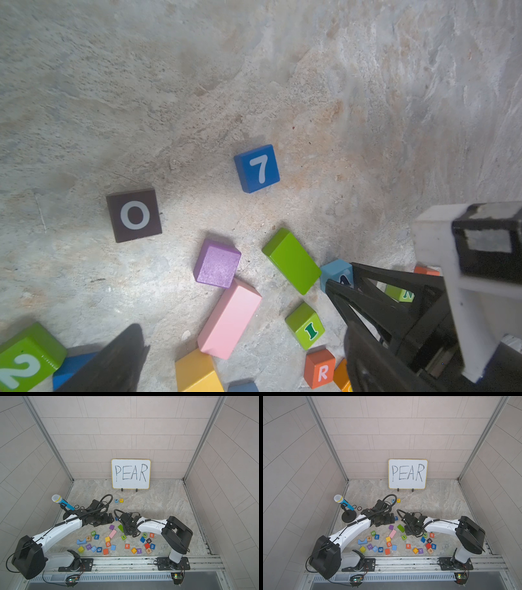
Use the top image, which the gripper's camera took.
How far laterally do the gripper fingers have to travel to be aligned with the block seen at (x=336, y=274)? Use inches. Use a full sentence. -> The lateral offset of the block seen at (x=336, y=274) from the gripper fingertips is 3.6in right.
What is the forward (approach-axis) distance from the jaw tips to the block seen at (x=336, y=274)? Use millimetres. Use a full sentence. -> Along the tool axis, the block seen at (x=336, y=274) sits beyond the tool tip by 103mm.
